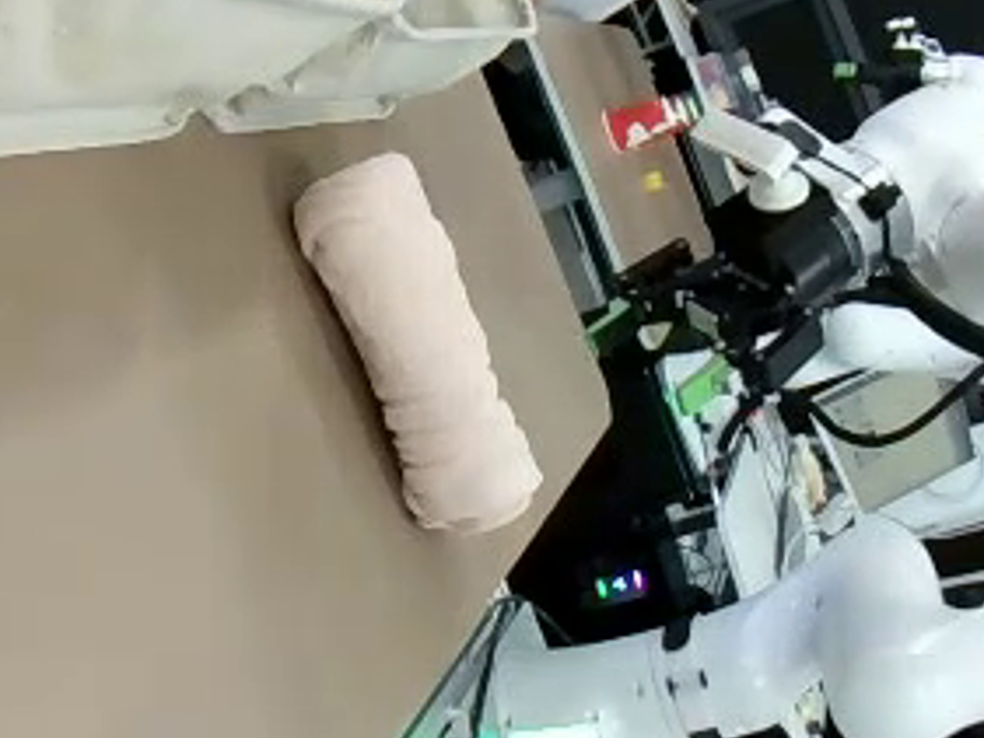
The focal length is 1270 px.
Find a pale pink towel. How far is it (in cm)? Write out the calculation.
Location: (369, 236)
Edges: (346, 172), (490, 525)
Span in pixels = √((490 − 346)² + (525 − 172)²) = 381 px
True span ≈ 20.7 cm
Depth = focal length × true span / span in pixels = 1270 × 20.7 / 381 = 69.0 cm
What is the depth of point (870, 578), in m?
0.948
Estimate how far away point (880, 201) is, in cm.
78.2
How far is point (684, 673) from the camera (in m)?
1.026
